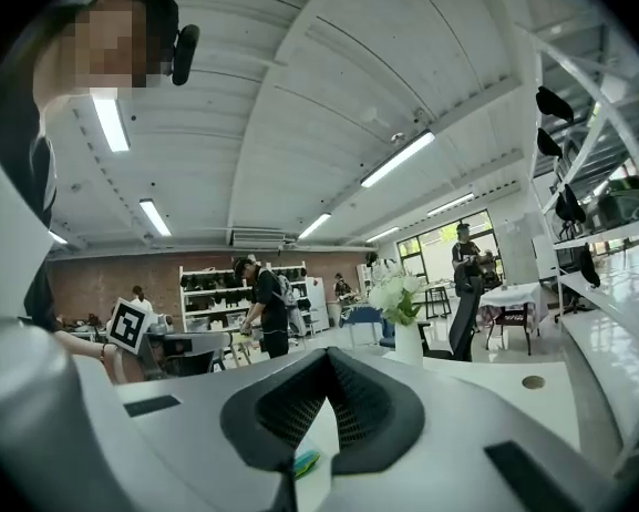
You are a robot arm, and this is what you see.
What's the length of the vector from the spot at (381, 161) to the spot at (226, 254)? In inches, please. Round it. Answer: approximately 159 inches
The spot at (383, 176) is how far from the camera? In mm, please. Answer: approximately 2801 millimetres
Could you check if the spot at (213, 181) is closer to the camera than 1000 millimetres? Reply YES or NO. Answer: NO
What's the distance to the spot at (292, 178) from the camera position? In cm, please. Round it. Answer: approximately 262 centimetres
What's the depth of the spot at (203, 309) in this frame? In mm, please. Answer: approximately 3169 millimetres
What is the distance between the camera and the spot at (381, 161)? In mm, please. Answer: approximately 2411 millimetres
